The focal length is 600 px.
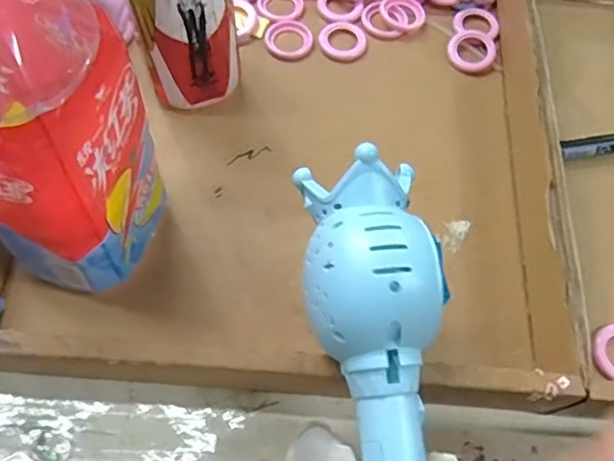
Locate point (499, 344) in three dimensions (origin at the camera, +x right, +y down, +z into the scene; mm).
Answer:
(121, 72, 377)

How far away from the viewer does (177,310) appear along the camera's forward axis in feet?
1.225

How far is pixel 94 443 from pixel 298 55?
0.310 meters

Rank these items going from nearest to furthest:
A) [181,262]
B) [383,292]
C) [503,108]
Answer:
1. [383,292]
2. [181,262]
3. [503,108]

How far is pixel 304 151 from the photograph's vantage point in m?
0.434

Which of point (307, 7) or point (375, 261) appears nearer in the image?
point (375, 261)

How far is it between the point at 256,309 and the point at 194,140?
135 mm

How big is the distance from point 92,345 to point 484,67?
13.91 inches

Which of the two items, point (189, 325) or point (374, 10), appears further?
point (374, 10)

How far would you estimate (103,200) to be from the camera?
0.297 m

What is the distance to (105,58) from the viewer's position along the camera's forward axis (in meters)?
0.264

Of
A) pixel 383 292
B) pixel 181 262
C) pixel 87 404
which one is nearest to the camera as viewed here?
pixel 383 292

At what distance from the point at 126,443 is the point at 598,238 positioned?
0.326m

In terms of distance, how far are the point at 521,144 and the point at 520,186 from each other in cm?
3.4

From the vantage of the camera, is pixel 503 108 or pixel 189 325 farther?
pixel 503 108

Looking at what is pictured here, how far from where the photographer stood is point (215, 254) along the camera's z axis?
391mm

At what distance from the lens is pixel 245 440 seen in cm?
35.0

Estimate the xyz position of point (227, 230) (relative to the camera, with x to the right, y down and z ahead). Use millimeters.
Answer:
(-53, 0, 400)

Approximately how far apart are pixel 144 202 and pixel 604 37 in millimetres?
393

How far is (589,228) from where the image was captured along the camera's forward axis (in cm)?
40.4

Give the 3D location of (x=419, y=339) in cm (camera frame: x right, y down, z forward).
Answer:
(5.2, 5.0, 27.8)

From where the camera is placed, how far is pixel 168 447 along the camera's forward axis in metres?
0.345

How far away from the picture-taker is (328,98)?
455 millimetres
